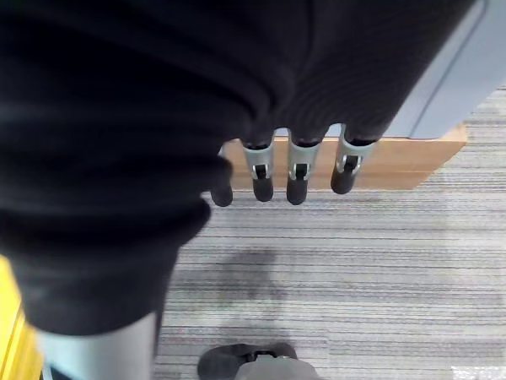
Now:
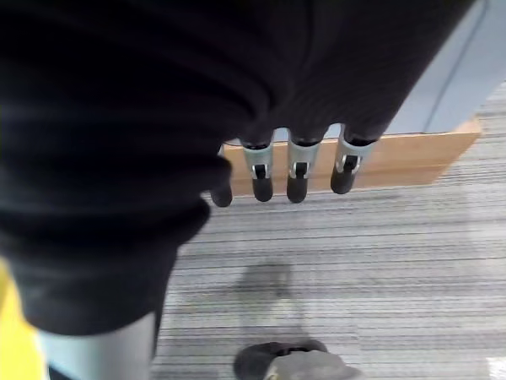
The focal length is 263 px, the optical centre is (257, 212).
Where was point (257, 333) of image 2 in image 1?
[225, 334]
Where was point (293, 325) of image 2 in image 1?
[263, 327]
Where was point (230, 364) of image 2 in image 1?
[194, 365]
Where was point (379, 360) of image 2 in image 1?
[347, 364]
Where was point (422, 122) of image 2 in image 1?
[408, 126]
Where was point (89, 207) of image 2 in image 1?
on the gripper
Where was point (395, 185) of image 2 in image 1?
[377, 188]
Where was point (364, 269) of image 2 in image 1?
[339, 273]
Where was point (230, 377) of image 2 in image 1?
[193, 379]
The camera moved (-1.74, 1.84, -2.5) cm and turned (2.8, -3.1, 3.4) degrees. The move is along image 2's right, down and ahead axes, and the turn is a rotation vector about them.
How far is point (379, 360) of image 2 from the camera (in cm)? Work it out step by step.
Same point in image 1: (347, 364)
Lens distortion: small
With the camera's turn undone = (347, 364) rotated by (-2.8, 3.1, -3.4) degrees = (376, 379)
Parallax in y = 379 - 360 = 19 px
Pixels from centre = 379 - 212 = 167 px
Depth = (focal length * move down - pixels from centre * move ahead) / parallax = (263 * 1.84 - 167 * (-2.5)) / 19 = (483.92 - (-417.5)) / 19 = 901.42 / 19 = 47.4 cm
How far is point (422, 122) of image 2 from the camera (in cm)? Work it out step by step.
Same point in image 1: (408, 126)
Lens distortion: small
With the camera's turn undone = (408, 126) rotated by (-2.8, 3.1, -3.4) degrees = (420, 128)
Parallax in y = 128 - 122 = 6 px, too small to triangulate
Depth by eye ~ 41.5 cm
